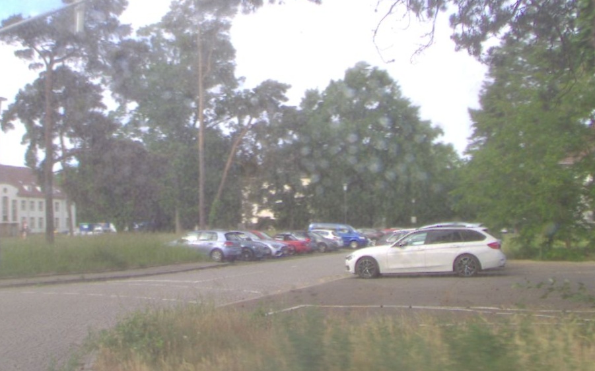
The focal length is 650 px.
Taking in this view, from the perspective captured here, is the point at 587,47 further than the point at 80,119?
No

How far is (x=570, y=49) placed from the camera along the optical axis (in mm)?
6658

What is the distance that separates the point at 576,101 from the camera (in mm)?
25376

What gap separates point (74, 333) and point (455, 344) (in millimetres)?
5354

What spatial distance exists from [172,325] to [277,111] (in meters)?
74.4

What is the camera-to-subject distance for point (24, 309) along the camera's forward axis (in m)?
11.4

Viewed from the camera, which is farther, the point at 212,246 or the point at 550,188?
the point at 212,246

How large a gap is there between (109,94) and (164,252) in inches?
510

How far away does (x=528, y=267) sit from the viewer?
23.2 meters

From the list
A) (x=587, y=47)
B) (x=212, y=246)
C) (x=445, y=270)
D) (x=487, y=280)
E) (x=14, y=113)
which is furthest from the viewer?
(x=14, y=113)

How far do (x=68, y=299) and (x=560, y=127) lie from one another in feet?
68.2

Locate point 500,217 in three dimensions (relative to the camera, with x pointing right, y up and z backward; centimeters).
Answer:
(798, -129, -2765)

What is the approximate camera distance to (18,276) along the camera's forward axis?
61.7 feet

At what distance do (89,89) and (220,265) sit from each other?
44.4 feet

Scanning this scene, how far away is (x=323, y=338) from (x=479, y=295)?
7695 mm

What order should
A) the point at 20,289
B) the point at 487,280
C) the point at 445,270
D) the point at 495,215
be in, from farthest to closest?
the point at 495,215 → the point at 445,270 → the point at 487,280 → the point at 20,289

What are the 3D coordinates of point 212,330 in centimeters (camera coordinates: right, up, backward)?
(-94, -151, -692)

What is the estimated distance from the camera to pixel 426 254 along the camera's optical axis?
64.4 feet

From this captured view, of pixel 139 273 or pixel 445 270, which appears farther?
pixel 139 273

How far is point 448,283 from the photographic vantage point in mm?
17448

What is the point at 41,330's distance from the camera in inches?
361

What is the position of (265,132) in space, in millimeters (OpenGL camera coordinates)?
(-4169, 6142, -79462)

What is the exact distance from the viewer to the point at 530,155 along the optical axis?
2786 cm
